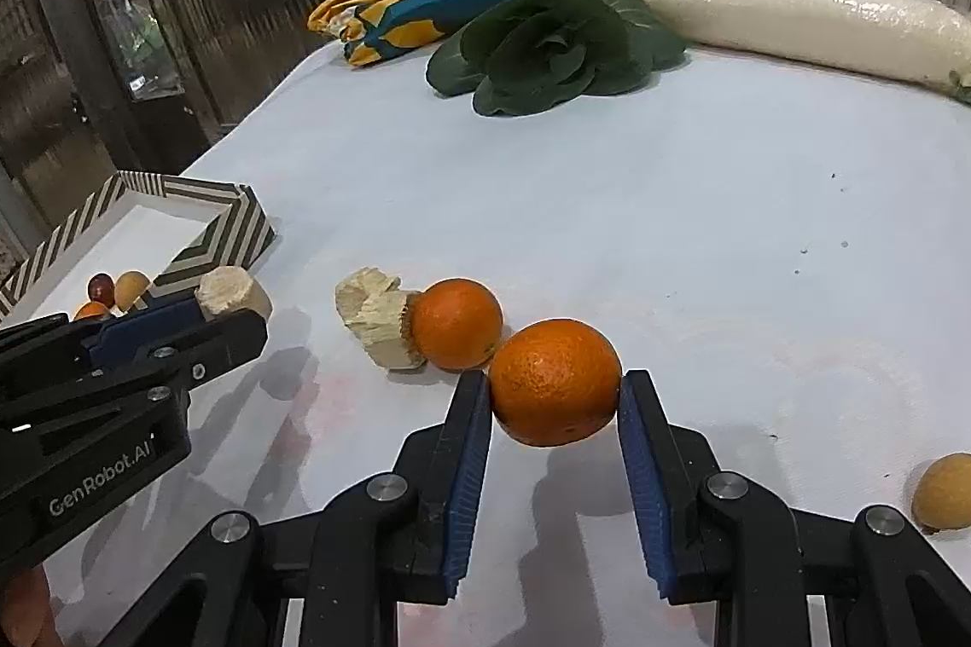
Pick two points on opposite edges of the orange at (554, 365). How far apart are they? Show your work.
Real span ≈ 3.0 cm
Endpoints: (549, 320), (563, 444)
Apparent span = √((563 − 549)² + (444 − 320)²) = 125 px
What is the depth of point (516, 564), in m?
0.132
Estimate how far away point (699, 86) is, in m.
0.319
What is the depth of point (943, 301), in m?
0.167
